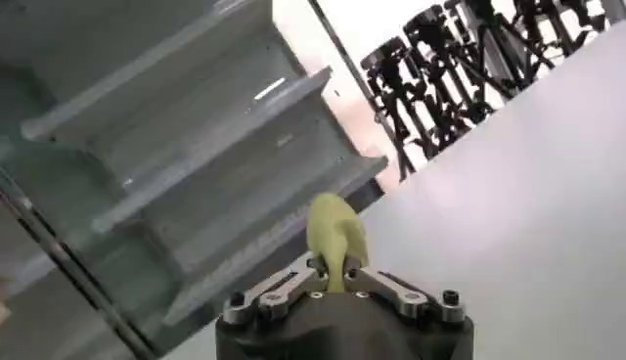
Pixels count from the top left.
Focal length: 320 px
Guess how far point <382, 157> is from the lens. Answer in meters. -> The estimated depth of point <382, 157> from the camera is 1.111 m.
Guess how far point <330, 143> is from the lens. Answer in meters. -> The estimated depth of point <330, 143> from the camera is 1.443 m.
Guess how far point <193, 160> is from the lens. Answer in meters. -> The estimated depth of point <193, 160> from the camera is 0.986 m.
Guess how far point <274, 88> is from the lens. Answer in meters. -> The estimated depth of point <274, 88> from the camera is 1.416 m.
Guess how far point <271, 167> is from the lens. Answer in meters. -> The estimated depth of point <271, 167> from the camera is 1.400 m.
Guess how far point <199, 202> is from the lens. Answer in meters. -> The estimated depth of point <199, 202> from the camera is 1.352 m.
